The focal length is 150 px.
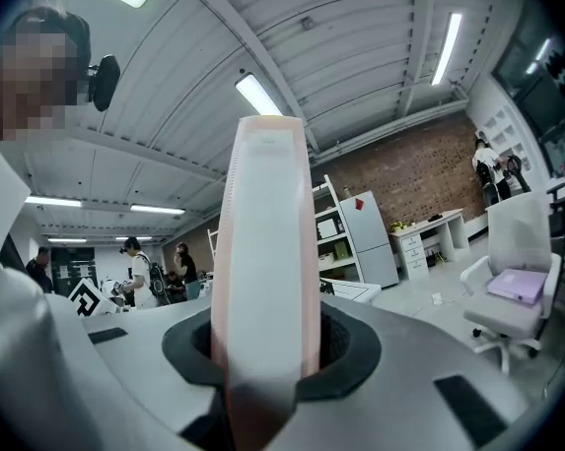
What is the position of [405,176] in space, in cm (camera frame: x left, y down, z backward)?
(-247.4, -93.2, -243.9)

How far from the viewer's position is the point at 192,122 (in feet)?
5.127

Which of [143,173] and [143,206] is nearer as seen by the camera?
[143,173]

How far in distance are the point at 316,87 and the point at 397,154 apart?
84.76 inches

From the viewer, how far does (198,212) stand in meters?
4.457

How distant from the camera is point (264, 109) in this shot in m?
1.396

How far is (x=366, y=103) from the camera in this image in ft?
6.672

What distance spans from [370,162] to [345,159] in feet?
1.725

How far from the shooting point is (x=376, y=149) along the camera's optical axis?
2.661 meters

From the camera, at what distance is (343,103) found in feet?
6.500

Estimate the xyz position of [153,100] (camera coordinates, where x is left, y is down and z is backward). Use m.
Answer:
(1.460, -1.422, -1.009)

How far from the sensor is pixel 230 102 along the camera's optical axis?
1.502 m

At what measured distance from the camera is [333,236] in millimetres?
2387

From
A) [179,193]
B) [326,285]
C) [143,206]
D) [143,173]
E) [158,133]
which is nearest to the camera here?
[326,285]

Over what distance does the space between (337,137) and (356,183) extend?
1112mm

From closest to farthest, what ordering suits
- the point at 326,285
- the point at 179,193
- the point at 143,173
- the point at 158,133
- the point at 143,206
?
1. the point at 326,285
2. the point at 158,133
3. the point at 143,173
4. the point at 143,206
5. the point at 179,193

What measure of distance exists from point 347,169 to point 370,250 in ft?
5.704

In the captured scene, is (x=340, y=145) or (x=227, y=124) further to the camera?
(x=340, y=145)

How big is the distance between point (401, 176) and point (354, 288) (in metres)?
2.911

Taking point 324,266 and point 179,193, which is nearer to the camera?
point 324,266

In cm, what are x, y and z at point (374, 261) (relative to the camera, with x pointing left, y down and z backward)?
(-146.2, 58.2, -217.6)

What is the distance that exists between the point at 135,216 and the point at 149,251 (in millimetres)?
2729

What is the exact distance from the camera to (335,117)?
7.525 ft
